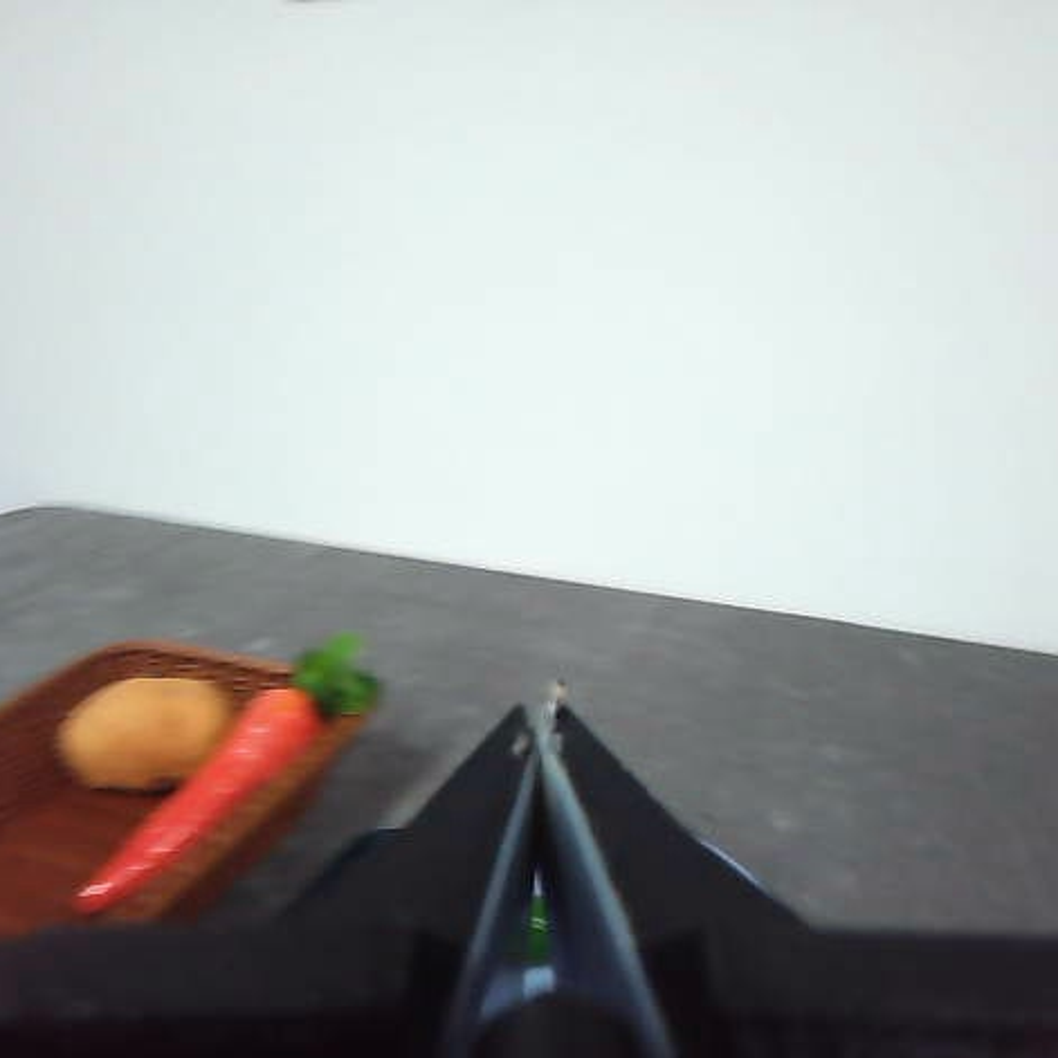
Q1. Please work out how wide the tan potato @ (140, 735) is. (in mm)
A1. I'd put it at 59 mm.

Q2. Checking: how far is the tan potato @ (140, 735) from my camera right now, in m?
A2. Around 0.541 m.

